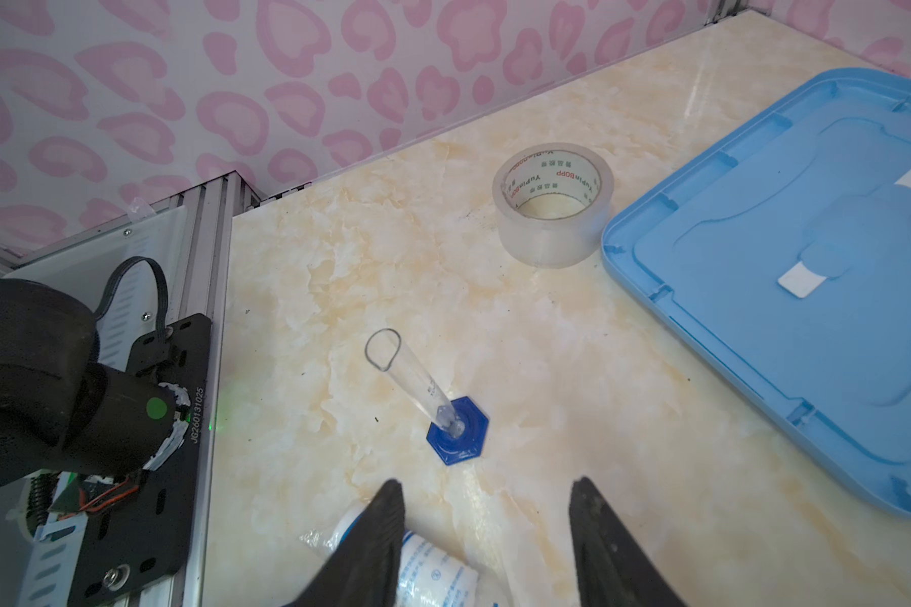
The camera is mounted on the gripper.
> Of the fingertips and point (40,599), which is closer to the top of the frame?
The fingertips are closer to the top edge than point (40,599).
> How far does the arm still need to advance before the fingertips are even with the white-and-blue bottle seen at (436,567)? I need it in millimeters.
The white-and-blue bottle seen at (436,567) is 39 millimeters ahead.
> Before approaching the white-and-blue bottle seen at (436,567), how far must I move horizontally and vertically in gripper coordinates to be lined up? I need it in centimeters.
The sideways and vertical offset from the gripper's axis to the white-and-blue bottle seen at (436,567) is 2.3 centimeters to the left and 10.7 centimeters down.
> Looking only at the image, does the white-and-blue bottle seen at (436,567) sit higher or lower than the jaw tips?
The white-and-blue bottle seen at (436,567) is lower in the image.
